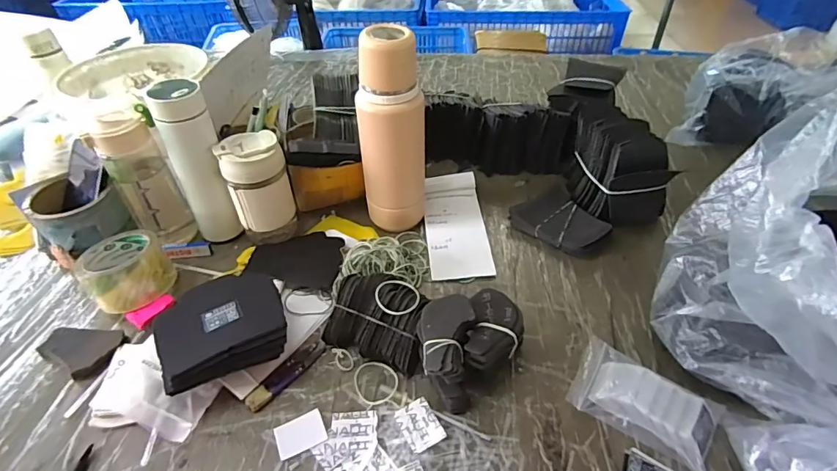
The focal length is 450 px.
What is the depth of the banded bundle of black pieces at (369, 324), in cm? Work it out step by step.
Edges: (326, 323), (421, 360)
Physical size ~ 12.2 cm
Size in the image = sqrt((421 - 326)**2 + (360 - 323)**2) = 102 px
Distance from the camera = focal length * physical size / size in the image = 450 * 12.2 / 102 = 53.8 cm
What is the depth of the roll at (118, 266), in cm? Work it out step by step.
Edges: (79, 287), (160, 243)
Physical size ~ 12.0 cm
Size in the image = sqrt((160 - 79)**2 + (287 - 243)**2) = 92 px
Distance from the camera = focal length * physical size / size in the image = 450 * 12.0 / 92 = 58.7 cm
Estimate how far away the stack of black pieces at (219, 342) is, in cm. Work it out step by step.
Edges: (156, 351), (282, 305)
Physical size ~ 15.0 cm
Size in the image = sqrt((282 - 156)**2 + (351 - 305)**2) = 134 px
Distance from the camera = focal length * physical size / size in the image = 450 * 15.0 / 134 = 50.4 cm
